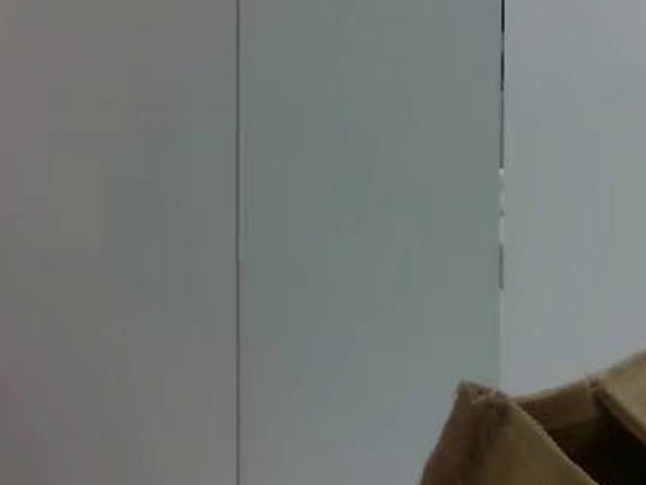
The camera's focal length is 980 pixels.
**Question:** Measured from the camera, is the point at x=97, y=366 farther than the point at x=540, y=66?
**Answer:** No.

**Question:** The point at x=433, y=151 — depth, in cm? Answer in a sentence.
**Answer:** The camera sees the point at x=433, y=151 at a depth of 83.2 cm.

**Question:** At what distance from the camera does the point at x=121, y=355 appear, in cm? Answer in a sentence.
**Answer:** The point at x=121, y=355 has a depth from the camera of 54.4 cm.

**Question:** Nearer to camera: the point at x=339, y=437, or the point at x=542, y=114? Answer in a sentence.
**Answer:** Measured from the camera, the closer of the point at x=339, y=437 and the point at x=542, y=114 is the point at x=339, y=437.

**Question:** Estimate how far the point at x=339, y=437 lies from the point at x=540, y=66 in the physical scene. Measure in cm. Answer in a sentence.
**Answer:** The distance separating the point at x=540, y=66 and the point at x=339, y=437 is roughly 40.9 cm.

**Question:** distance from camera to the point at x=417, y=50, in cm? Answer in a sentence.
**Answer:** From the look of it, the point at x=417, y=50 is 79.9 cm from the camera.

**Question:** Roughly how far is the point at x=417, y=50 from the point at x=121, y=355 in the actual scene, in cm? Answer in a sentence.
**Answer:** A straight line from the point at x=417, y=50 to the point at x=121, y=355 would be 38.7 cm long.

